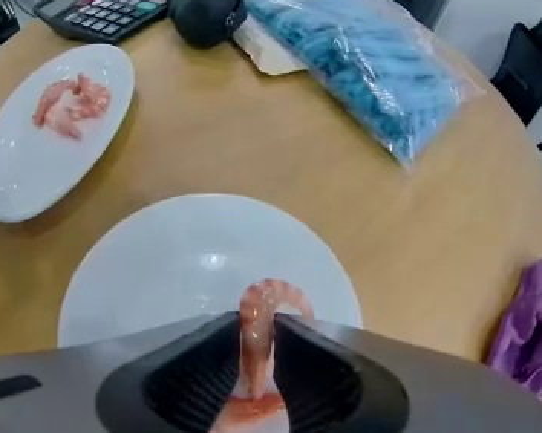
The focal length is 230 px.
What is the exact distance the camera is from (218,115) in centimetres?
16.1

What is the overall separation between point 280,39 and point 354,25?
8.1 cm

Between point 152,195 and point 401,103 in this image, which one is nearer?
point 152,195

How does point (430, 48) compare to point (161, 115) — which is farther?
point (430, 48)

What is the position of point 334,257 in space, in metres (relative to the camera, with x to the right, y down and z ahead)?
(0.036, 0.024, 0.130)

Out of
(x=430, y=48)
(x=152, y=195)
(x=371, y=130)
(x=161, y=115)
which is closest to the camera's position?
(x=152, y=195)

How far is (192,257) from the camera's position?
118 mm

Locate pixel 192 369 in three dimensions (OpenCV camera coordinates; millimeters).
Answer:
(-27, 55, 72)

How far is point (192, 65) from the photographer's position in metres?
0.179

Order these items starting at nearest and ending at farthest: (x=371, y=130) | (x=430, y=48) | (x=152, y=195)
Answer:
(x=152, y=195) < (x=371, y=130) < (x=430, y=48)

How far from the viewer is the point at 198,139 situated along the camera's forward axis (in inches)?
5.93

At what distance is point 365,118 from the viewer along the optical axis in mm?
176

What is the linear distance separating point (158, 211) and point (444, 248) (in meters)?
0.205

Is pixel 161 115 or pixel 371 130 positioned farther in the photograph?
pixel 371 130

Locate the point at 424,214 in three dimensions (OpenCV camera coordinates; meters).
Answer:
(0.124, 0.000, 0.168)

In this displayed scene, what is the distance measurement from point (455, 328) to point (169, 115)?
26.7 cm

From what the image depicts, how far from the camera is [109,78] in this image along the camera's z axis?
0.144 metres

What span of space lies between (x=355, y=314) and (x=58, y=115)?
24.6 cm

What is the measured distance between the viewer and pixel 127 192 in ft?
0.418

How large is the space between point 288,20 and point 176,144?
167 mm

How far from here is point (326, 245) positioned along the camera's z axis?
0.142 metres

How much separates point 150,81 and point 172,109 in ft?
0.139

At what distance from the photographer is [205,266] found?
4.72 inches
